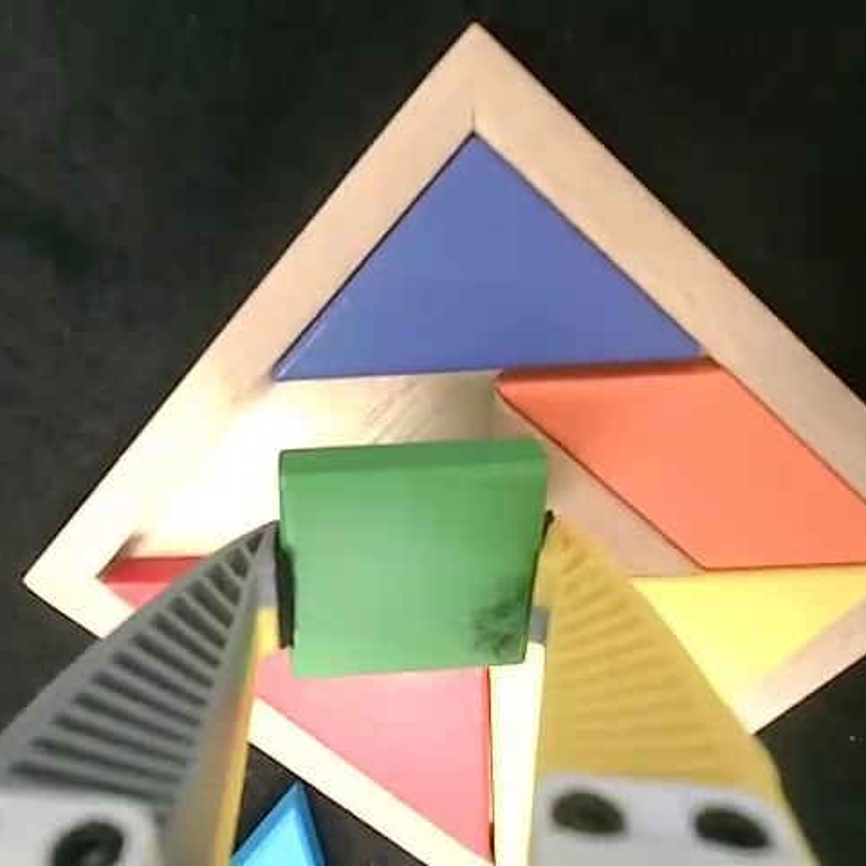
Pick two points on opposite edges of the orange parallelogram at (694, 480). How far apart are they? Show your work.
Actual size: about 2.6 cm
Edge pixels: (655, 527), (761, 402)
Size in the image = sqrt((761 - 655)^2 + (527 - 402)^2) = 164 px
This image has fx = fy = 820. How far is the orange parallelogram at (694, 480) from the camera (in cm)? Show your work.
Depth = focal length * actual size / size in the image = 820 * 2.6 / 164 = 13.0 cm
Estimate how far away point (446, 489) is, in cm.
11.2
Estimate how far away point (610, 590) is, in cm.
11.0
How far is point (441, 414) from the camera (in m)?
0.135
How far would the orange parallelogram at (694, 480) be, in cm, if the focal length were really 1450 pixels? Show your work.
Depth = focal length * actual size / size in the image = 1450 * 2.6 / 164 = 23.0 cm
